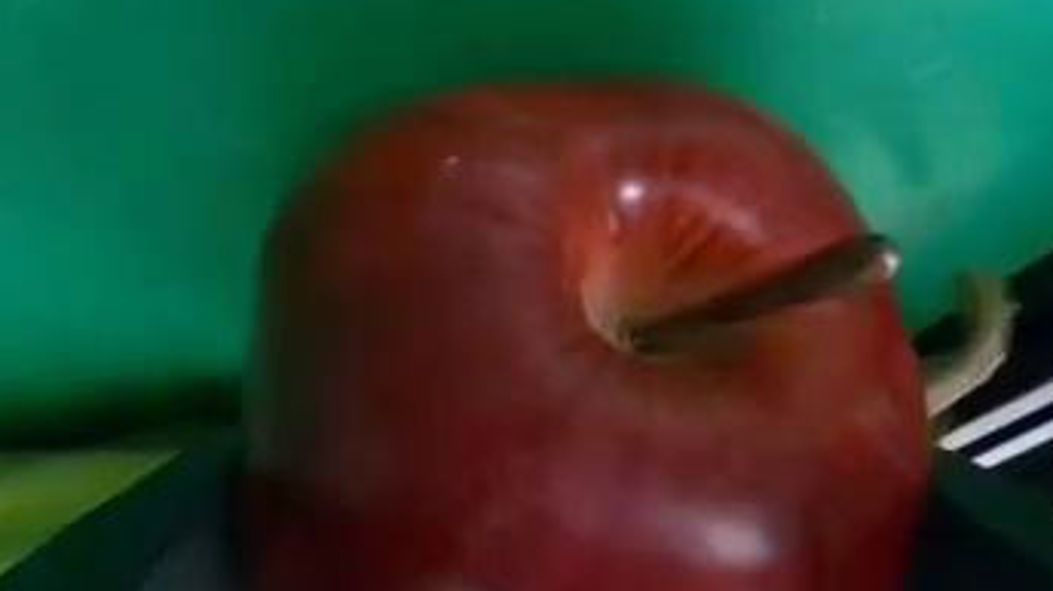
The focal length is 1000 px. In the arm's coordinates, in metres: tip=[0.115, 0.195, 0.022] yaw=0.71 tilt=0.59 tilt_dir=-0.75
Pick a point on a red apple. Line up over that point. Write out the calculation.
Red apple: pixel (589, 430)
Going straight down, the gripper lands at: (575, 462)
Offset right in the picture ~ -0.002 m
Offset up in the picture ~ 0.032 m
Picture right, in the arm's axes = (cos(yaw), sin(yaw)) = (cos(0.71), sin(0.71)) = (0.758, 0.652)
Picture up, in the arm's axes = (-sin(yaw), cos(yaw)) = (-0.652, 0.758)
Move = offset right * picture right + offset up * picture up = -0.002 * (0.758, 0.652) + 0.032 * (-0.652, 0.758) = (-0.022, 0.023) m
Goal = tip + move = (0.115, 0.195) + (-0.022, 0.023) = (0.093, 0.218) m
Distance to move = sqrt((-0.022)**2 + 0.023**2) = 0.032 m
Lined up before moving (within 0.02 m)? 0.032 >= 0.02, so no
